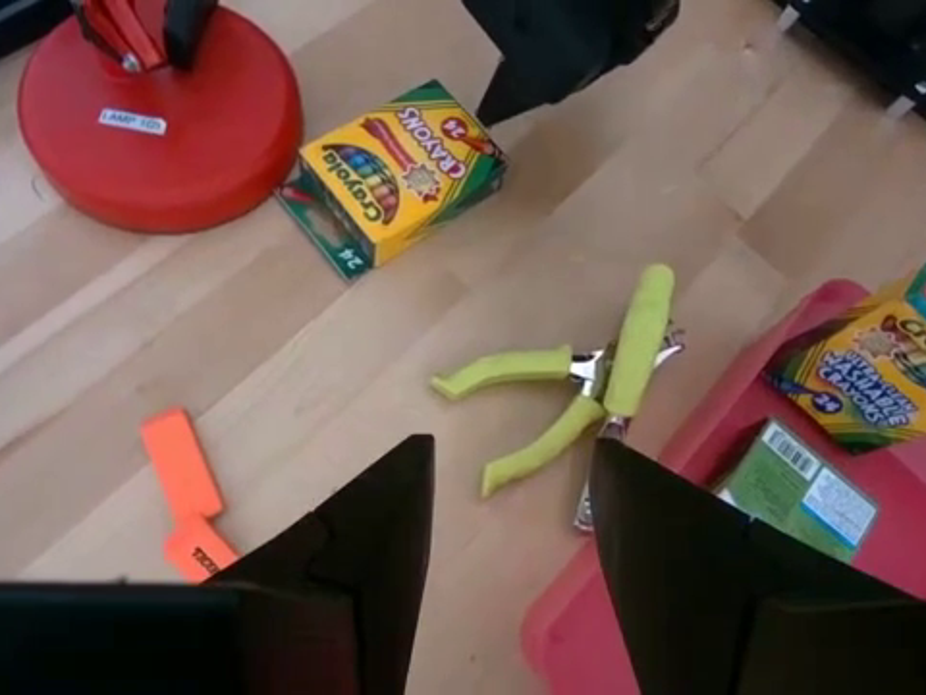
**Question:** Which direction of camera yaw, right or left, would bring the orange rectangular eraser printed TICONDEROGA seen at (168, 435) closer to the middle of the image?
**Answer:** Left

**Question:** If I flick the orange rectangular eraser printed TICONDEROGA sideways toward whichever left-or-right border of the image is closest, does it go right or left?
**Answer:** Left

